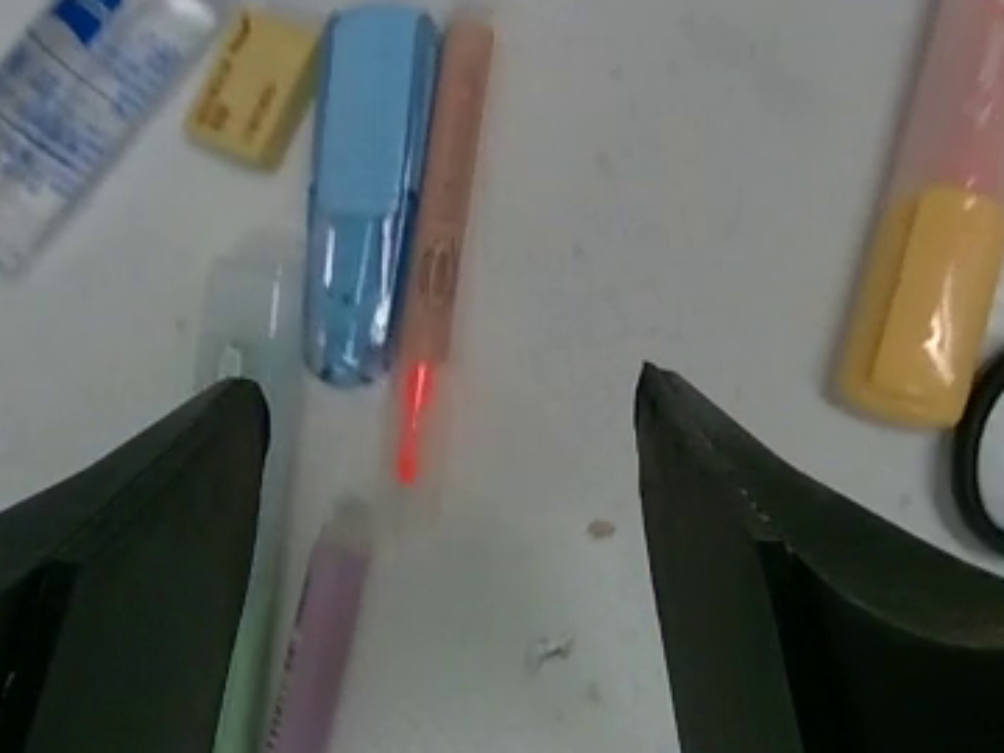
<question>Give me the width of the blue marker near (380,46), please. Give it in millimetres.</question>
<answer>I'd say 23 mm.</answer>
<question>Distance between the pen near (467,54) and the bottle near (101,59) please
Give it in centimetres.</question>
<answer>Just about 8.0 cm.</answer>
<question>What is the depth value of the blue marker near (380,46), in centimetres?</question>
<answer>About 24.3 cm.</answer>
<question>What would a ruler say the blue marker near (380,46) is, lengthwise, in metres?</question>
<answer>Roughly 0.085 m.</answer>
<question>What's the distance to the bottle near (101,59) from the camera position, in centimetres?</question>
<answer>Approximately 24.2 cm.</answer>
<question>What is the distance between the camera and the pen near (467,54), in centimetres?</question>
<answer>It's 24.5 cm away.</answer>
